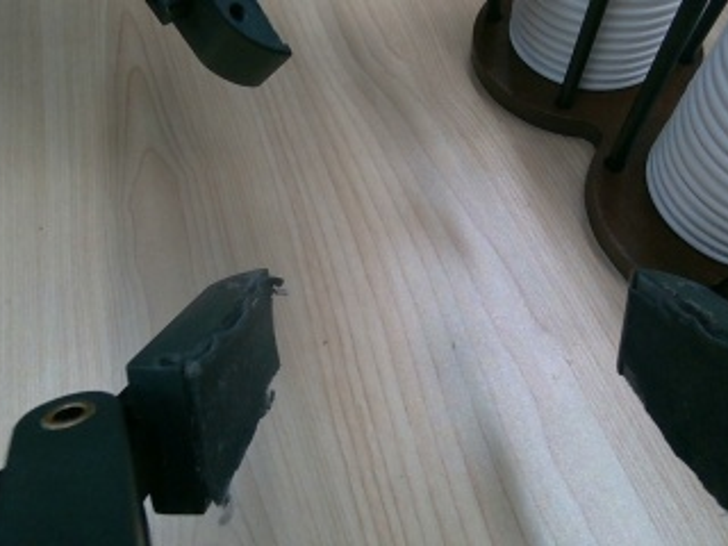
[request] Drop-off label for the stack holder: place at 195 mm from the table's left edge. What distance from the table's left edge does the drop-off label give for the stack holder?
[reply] 195 mm
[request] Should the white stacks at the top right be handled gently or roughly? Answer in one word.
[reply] Gently
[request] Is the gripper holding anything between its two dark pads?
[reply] No, nothing.
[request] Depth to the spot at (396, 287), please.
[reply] 19.1 cm
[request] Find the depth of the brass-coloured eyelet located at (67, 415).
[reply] 6.9 cm
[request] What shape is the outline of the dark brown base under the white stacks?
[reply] It has a curvy outline with rounded lobes and an inward notch between them.
